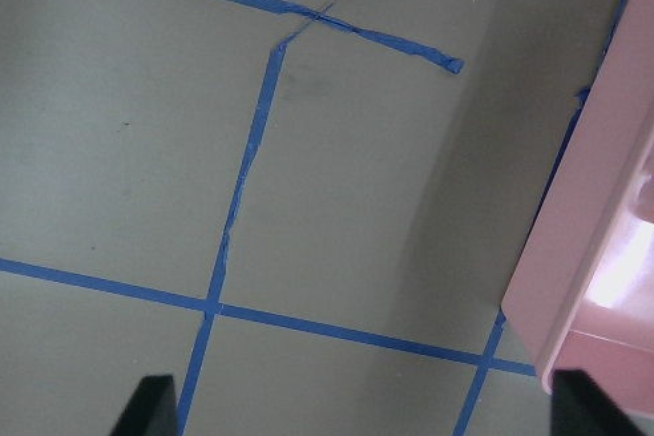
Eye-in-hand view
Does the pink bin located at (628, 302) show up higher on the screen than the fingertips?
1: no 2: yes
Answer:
2
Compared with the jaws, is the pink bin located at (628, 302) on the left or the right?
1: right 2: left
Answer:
1
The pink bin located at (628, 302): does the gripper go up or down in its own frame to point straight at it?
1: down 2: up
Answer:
1
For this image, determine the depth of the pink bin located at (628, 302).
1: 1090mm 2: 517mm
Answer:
2
